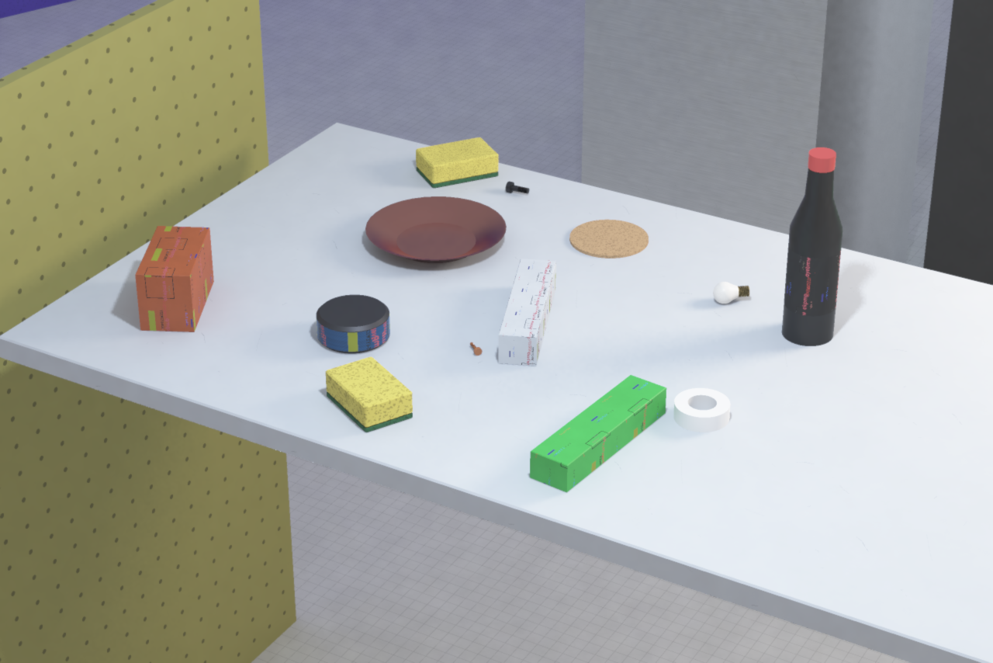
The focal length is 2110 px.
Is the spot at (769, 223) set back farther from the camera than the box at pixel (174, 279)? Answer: Yep.
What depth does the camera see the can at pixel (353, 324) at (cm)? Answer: About 241 centimetres.
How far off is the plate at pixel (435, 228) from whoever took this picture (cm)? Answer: About 269 centimetres.
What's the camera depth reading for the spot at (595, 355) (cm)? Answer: About 242 centimetres.
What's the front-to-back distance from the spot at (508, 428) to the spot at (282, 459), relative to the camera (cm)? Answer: About 106 centimetres.
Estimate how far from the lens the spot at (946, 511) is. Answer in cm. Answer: About 214 centimetres.
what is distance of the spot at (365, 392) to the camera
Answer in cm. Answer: About 228 centimetres.
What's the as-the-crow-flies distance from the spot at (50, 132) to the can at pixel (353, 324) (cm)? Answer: About 52 centimetres.
